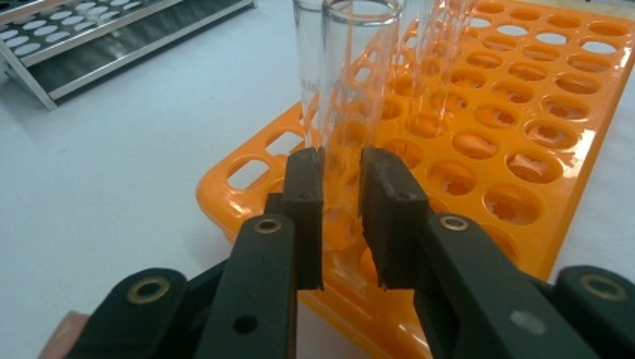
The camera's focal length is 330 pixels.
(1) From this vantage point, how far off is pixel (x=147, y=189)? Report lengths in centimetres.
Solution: 20.1
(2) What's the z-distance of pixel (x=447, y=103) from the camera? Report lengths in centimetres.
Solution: 15.6
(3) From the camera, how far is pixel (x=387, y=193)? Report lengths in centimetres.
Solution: 7.7
